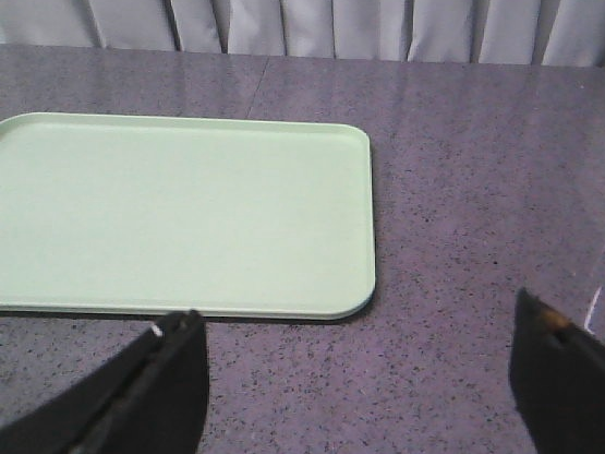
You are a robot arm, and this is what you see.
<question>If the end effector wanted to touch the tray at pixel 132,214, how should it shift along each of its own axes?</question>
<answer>left 18.3 cm, then down 9.9 cm, then forward 31.9 cm</answer>
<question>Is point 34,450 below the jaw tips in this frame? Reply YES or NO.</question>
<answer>YES</answer>
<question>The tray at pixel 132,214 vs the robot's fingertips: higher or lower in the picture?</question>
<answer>higher</answer>
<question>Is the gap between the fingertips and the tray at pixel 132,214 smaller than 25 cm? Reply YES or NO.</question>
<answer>NO</answer>
